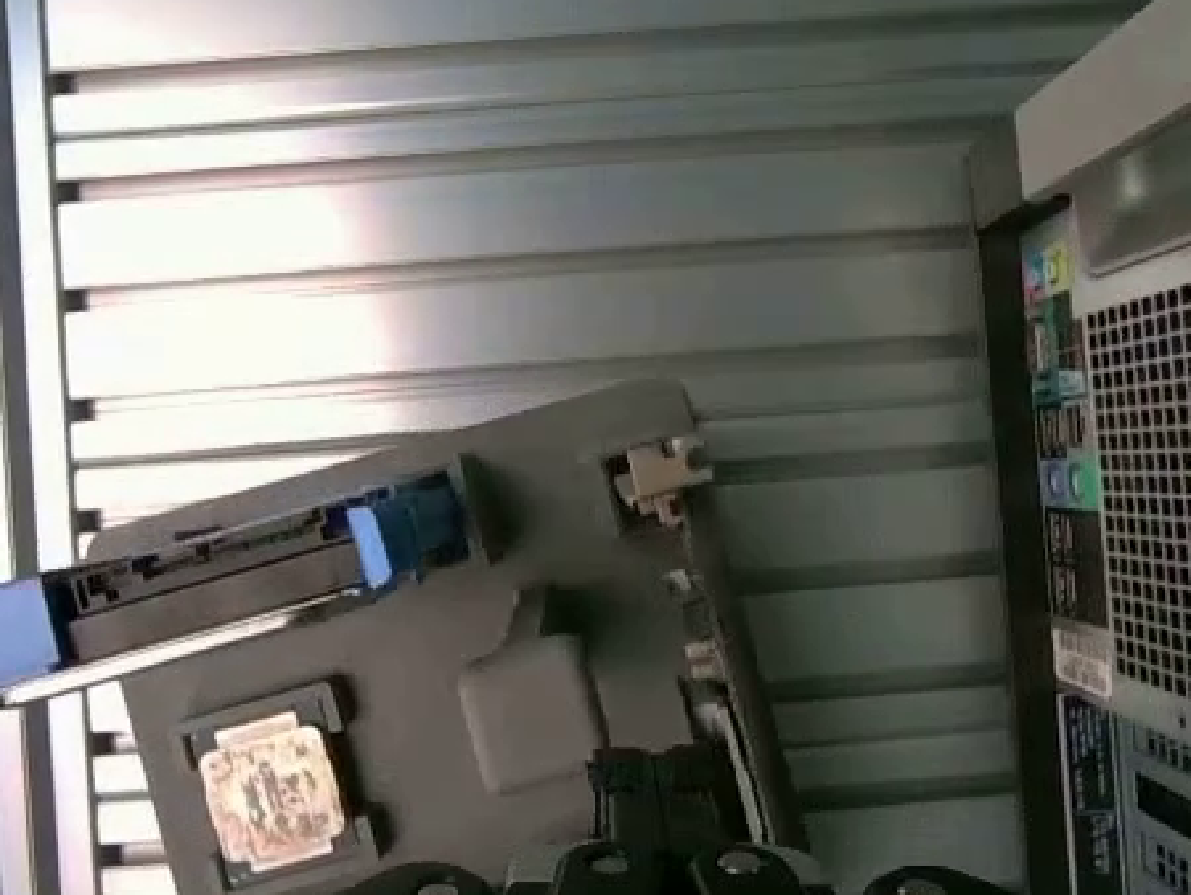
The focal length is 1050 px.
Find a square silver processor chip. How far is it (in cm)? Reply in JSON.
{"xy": [273, 790], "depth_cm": 34.8}
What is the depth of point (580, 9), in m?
0.378
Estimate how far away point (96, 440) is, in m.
0.374
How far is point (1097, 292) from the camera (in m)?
0.313
